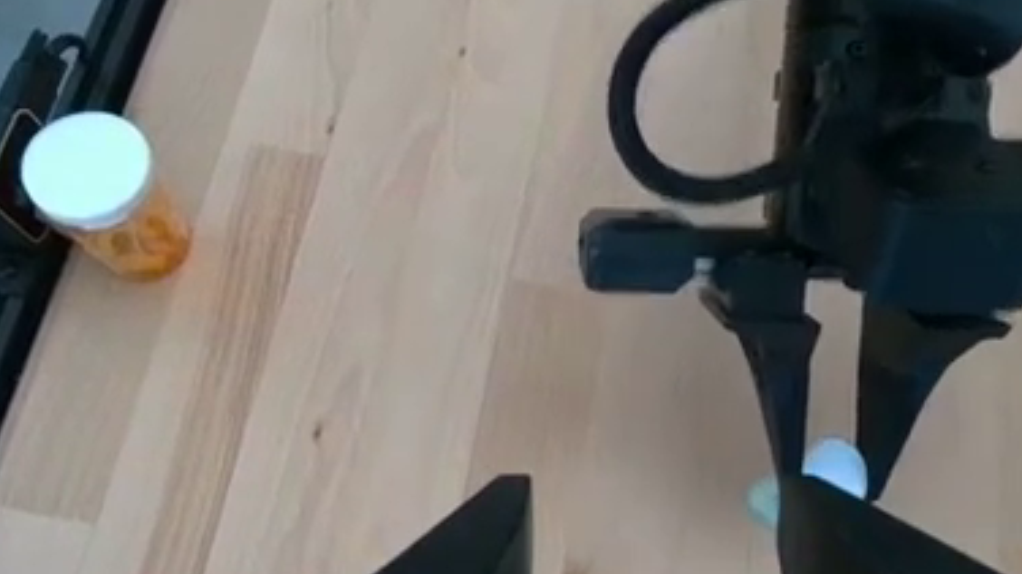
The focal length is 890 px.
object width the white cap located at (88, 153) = 2 inches.
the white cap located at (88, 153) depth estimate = 13 inches.
